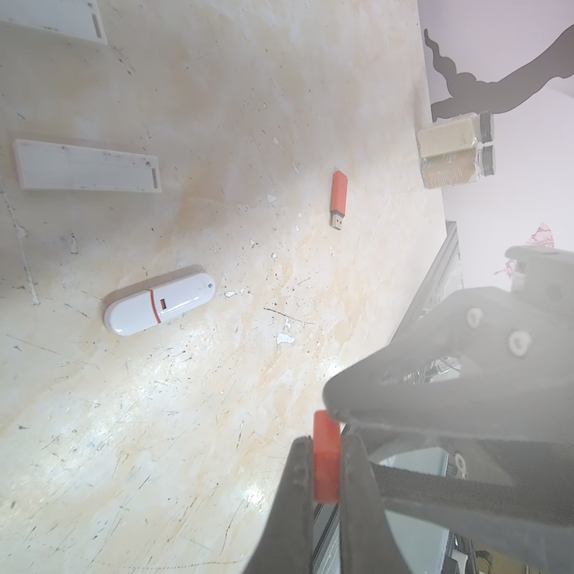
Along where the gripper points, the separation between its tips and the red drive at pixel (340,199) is 25.4 cm.
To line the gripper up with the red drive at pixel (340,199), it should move 1.9 cm to the right and 0.7 cm up.
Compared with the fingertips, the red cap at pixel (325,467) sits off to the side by 0.1 cm to the right.
